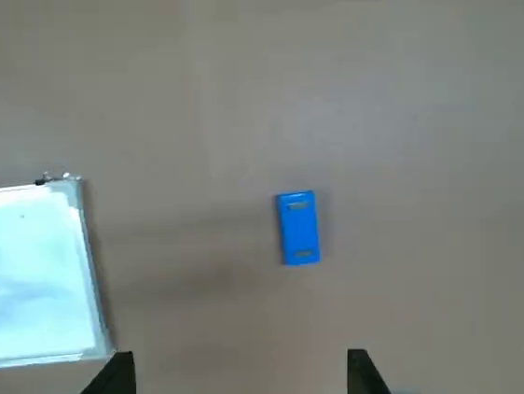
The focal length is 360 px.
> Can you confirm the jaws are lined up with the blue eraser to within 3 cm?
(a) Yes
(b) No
b
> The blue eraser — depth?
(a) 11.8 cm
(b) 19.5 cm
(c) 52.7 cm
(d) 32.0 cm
c
